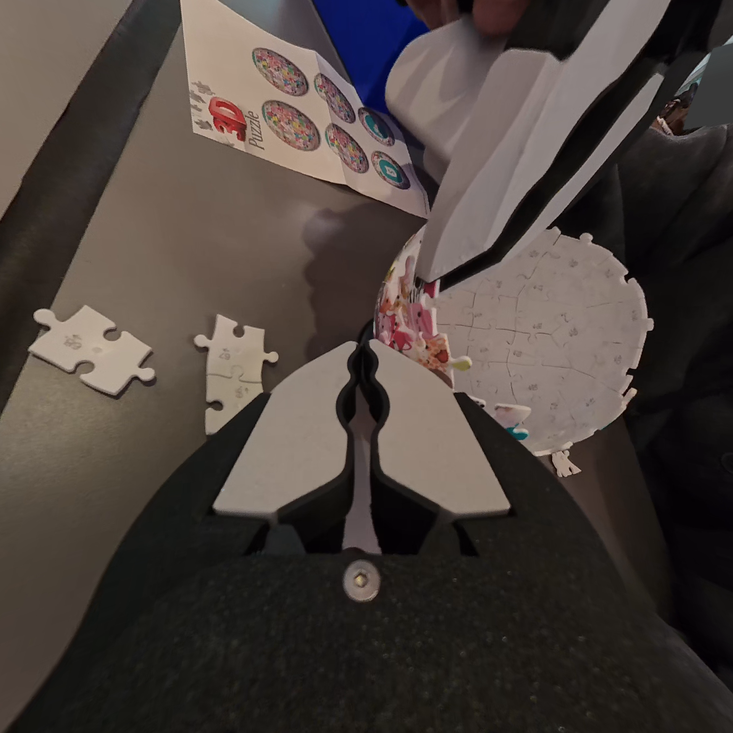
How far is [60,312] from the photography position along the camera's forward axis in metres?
0.12

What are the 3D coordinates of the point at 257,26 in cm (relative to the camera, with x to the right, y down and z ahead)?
(-9.0, -28.1, 25.4)

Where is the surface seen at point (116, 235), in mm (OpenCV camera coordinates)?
(-114, -60, 141)

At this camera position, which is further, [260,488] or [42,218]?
[42,218]

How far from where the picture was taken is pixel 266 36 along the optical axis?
257 millimetres

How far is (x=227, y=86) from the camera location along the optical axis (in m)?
0.21

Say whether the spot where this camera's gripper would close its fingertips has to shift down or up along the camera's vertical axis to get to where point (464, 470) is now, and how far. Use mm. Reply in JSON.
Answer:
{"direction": "down", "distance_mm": 34}

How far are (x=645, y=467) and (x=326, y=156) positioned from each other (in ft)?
1.69

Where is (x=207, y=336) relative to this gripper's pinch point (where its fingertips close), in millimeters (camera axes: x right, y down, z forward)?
(-75, -5, 5)

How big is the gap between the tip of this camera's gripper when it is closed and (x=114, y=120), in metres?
0.17

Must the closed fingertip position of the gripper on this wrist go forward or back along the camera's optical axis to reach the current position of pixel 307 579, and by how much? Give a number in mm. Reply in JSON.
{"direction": "back", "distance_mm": 94}

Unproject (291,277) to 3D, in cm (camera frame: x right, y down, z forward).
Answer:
(-4.6, -5.4, 18.8)

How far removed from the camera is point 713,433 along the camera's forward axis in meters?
0.33

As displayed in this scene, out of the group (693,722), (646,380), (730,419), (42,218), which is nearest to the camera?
(693,722)

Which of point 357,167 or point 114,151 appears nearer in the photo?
point 114,151

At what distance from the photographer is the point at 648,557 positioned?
1.071 feet

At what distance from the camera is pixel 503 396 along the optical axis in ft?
0.60

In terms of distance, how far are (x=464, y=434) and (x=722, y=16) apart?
0.14m

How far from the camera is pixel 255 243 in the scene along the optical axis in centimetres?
18.1

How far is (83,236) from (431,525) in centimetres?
17.7

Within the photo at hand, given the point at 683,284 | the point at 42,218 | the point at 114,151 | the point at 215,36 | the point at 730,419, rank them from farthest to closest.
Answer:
the point at 683,284
the point at 730,419
the point at 215,36
the point at 114,151
the point at 42,218

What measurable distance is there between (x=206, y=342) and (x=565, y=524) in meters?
0.15

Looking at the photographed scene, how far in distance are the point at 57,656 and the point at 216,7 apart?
38.6 cm

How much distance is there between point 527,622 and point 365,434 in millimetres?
138

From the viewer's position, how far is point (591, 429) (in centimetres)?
14.0

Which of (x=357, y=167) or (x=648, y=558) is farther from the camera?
(x=648, y=558)

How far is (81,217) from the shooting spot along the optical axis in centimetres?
13.5
